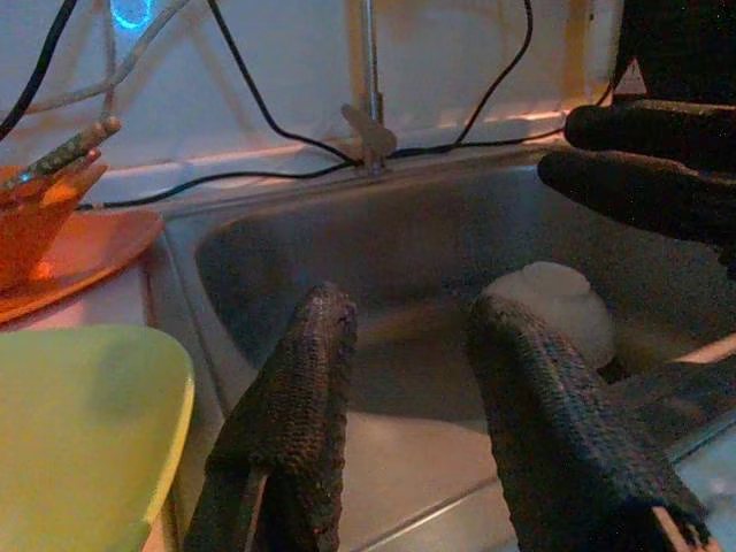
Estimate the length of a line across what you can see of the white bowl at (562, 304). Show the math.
Actual size ≈ 12.8 cm
Edge pixels: (513, 272), (615, 339)
Size in pixels = √((615 - 513)² + (339 - 272)²) = 122 px
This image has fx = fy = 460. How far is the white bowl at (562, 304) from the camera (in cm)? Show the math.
Depth = focal length · actual size / size in pixels = 460 · 12.8 / 122 = 48.3 cm
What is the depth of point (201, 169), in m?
0.50
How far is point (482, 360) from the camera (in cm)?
8.9
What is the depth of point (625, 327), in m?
0.51
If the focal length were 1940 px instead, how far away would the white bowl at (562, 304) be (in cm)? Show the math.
Depth = focal length · actual size / size in pixels = 1940 · 12.8 / 122 = 203.5 cm
